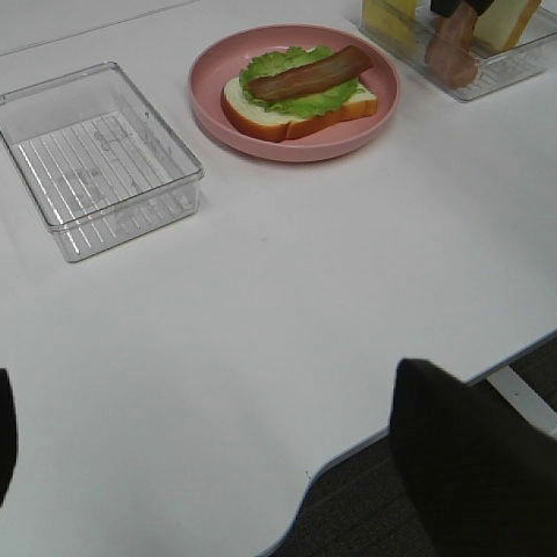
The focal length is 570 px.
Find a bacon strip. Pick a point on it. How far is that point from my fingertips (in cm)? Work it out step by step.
Where the fingertips would meet: pixel (199, 403), depth ≈ 12.1 cm
Bacon strip: pixel (330, 72), depth ≈ 56.2 cm
Forward = object depth - fingertip depth = 56.2 - 12.1 = 44.1 cm
Right of the fingertips ≈ 12.7 cm
Down from the fingertips ≈ -20.8 cm
Straight-line distance = √(forward² + right² + down²) = √(44.1² + 12.7² + (-20.8)²) = 50.4 cm
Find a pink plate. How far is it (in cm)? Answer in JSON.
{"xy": [221, 63], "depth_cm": 62.6}
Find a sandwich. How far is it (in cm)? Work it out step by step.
Location: (296, 92)
Edge pixels: (223, 110), (357, 76)
Apparent size = √((357 - 223)² + (110 - 76)²) = 138 px
Physical size ≈ 13.6 cm
Distance from the camera = focal length · physical size / apparent size = 570 · 13.6 / 138 = 56.2 cm
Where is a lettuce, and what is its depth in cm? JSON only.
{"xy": [273, 63], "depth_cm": 59.8}
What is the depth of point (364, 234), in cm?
47.7
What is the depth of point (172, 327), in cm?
42.3
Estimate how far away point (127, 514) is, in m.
0.34
